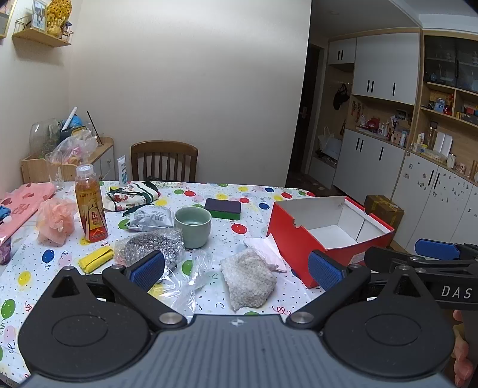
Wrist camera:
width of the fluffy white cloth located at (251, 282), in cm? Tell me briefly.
About 8.1 centimeters across.
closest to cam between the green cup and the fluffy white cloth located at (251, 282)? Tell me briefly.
It looks like the fluffy white cloth is nearer.
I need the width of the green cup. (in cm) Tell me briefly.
Best guess: 7.0 centimeters.
